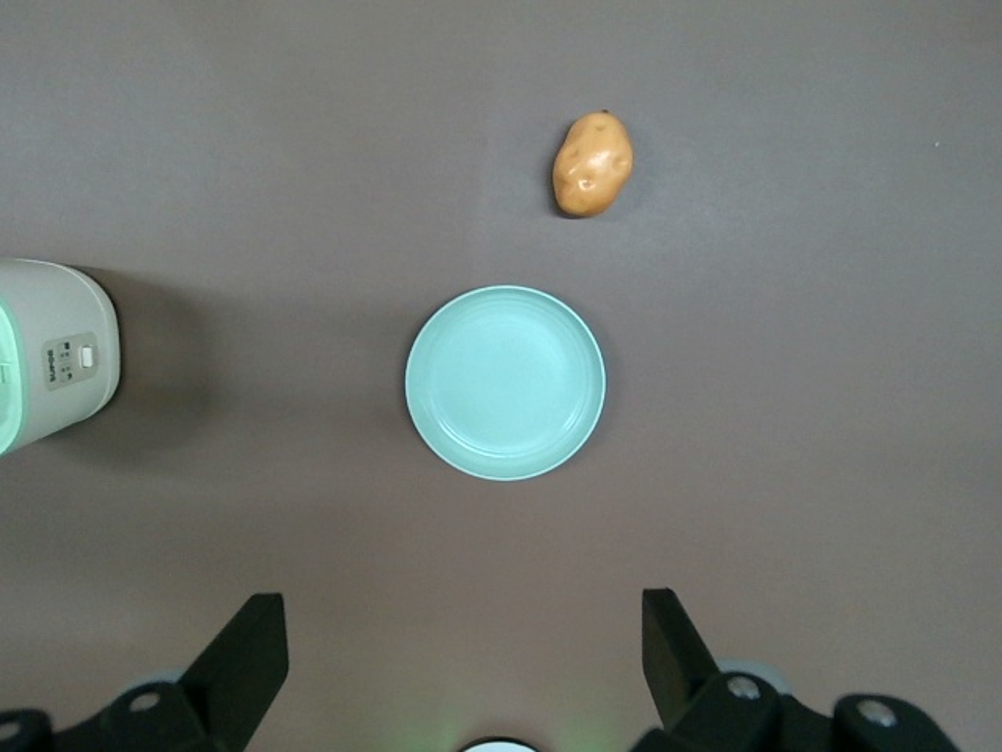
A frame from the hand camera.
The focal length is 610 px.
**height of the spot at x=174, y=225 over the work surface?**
0.000 metres

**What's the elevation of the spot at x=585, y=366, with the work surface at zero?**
0.016 metres

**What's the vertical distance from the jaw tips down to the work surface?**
0.469 metres

